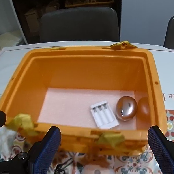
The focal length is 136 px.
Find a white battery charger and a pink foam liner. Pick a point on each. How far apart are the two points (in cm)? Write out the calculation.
White battery charger: at (103, 114), depth ≈ 32.7 cm
Pink foam liner: at (68, 103), depth ≈ 35.9 cm
Difference in the image plane ≈ 9.7 cm
Depth difference = 35.9 − 32.7 = 3.2 cm
Distance = √(difference in the image plane² + depth difference²) = √(9.7² + 3.2²) = 10.2 cm
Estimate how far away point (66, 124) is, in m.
0.327
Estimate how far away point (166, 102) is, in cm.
36.6
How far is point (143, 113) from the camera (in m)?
0.260
